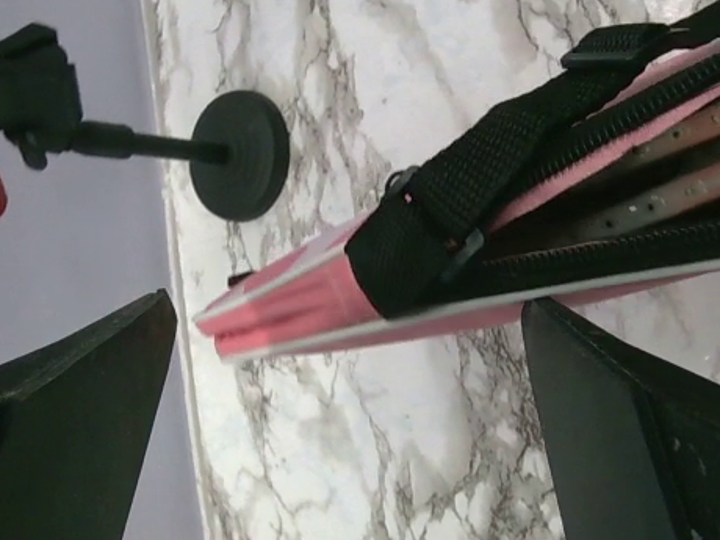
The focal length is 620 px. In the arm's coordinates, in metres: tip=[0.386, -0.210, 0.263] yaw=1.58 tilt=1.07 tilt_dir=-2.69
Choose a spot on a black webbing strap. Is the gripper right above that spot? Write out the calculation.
Black webbing strap: pixel (423, 232)
Spot straight below the gripper: (633, 283)
Error right in the image ≈ 0.022 m (measured in the arm's xy plane; from this camera angle, the point appears left of the landing spot)
Error up in the image ≈ 0.019 m
Image right, in the arm's axes = (cos(yaw), sin(yaw)) = (cos(1.58), sin(1.58)) = (-0.009, 1.000)
Image up, in the arm's axes = (-sin(yaw), cos(yaw)) = (-1.000, -0.009)
Move = error right · image right + error up · image up = 0.022 · (-0.009, 1.000) + 0.019 · (-1.000, -0.009) = (-0.019, 0.022) m
New position = tip + move = (0.386, -0.210) + (-0.019, 0.022) = (0.367, -0.188) m
Distance to move = √((-0.019)² + 0.022²) = 0.029 m
Lined up (within 0.02 m)? 0.029 ≥ 0.02, so no
